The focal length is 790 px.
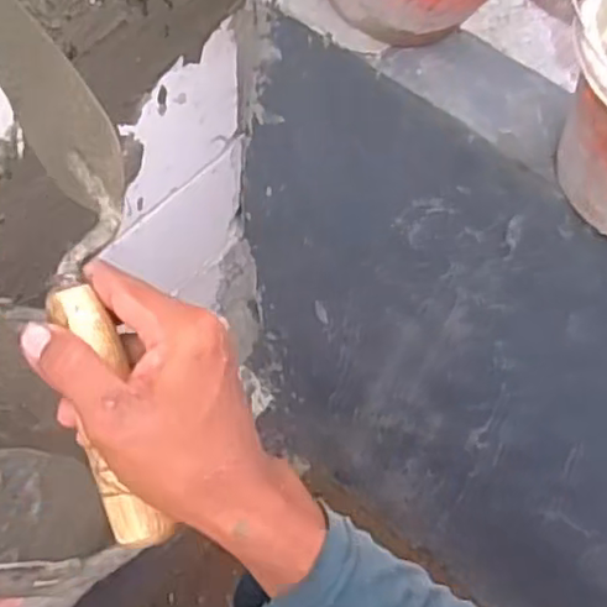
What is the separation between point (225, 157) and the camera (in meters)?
0.98

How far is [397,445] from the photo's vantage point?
4.204 feet

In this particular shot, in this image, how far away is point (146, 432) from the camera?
336 millimetres

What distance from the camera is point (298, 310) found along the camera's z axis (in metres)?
1.21

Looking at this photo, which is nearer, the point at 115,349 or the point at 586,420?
the point at 115,349

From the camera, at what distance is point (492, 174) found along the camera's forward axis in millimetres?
765

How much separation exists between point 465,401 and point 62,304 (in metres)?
0.80

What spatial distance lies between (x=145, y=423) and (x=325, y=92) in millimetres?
590

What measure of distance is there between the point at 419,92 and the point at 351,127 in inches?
4.33

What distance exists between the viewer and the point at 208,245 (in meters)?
1.08

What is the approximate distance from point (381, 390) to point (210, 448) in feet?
2.89

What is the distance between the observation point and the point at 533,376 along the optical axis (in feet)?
3.10

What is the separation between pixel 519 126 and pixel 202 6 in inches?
13.00

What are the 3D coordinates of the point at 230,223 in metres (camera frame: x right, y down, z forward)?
(-0.106, -0.116, 1.109)

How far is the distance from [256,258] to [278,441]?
52.3 cm

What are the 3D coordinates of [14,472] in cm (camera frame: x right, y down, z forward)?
(-26.5, 15.4, 71.2)

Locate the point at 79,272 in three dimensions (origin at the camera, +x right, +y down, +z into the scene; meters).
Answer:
(-0.111, -0.016, 0.380)

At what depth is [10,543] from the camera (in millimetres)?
667

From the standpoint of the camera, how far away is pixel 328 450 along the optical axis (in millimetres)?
1527
